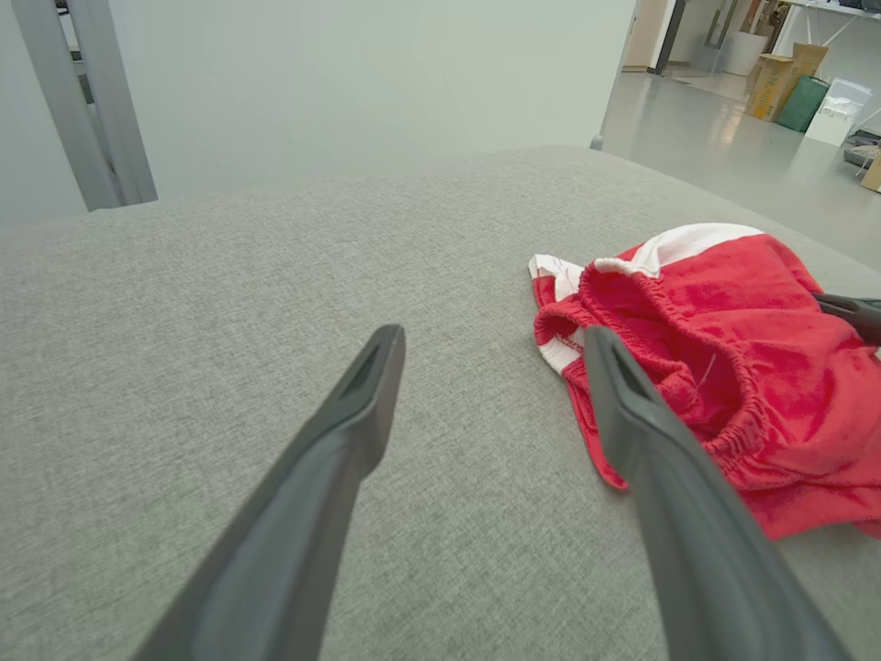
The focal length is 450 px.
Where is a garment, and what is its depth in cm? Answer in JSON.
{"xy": [746, 395], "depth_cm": 18.2}
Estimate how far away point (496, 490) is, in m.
0.164
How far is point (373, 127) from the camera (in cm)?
69.6
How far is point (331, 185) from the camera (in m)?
0.368
